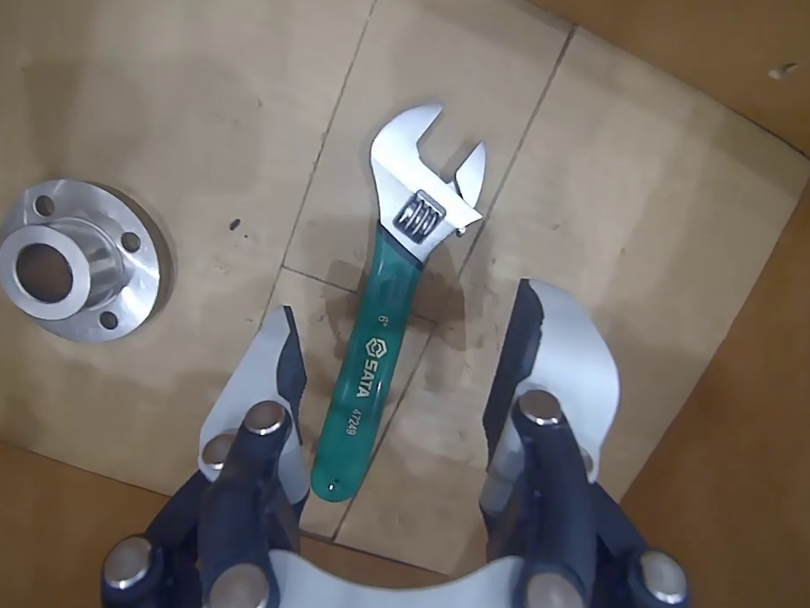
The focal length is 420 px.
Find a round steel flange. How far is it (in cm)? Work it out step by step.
Position in the image: (79, 262)
Edges: (13, 207), (147, 316)
Span in the image = √((147 − 13)² + (316 − 207)²) = 173 px
Real span ≈ 5.4 cm
Depth = focal length × real span / span in the image = 420 × 5.4 / 173 = 13.1 cm
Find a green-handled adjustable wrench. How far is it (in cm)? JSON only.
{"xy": [423, 208], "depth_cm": 13.9}
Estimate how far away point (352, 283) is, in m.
0.152
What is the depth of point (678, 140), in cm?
14.0
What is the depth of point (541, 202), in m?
0.146
